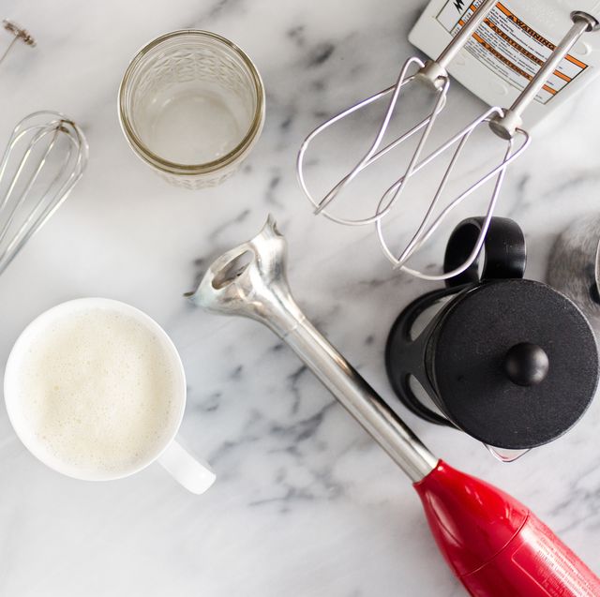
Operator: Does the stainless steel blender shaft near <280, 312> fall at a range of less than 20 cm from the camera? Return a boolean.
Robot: False
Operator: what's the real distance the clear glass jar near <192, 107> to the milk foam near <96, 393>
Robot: Roughly 168 mm
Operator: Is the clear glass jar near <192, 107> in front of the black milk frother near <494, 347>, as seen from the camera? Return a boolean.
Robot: False
